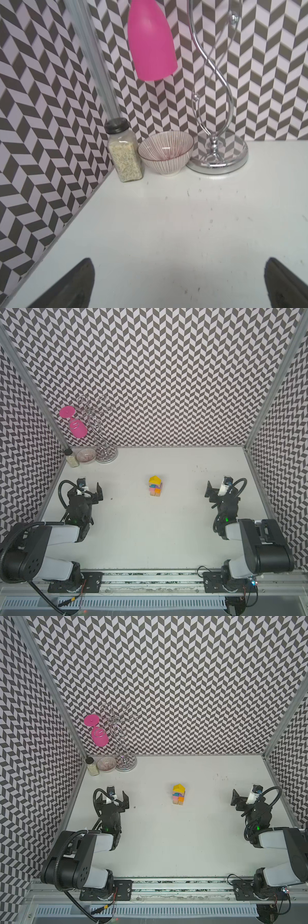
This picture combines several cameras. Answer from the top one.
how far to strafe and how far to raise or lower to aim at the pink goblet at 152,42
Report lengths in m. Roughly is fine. 0.04 to the left, then 0.14 up
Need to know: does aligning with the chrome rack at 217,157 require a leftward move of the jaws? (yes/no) No.
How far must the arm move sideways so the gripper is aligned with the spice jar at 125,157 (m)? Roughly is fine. 0.09 to the left
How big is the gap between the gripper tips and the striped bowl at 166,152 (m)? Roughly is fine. 0.32
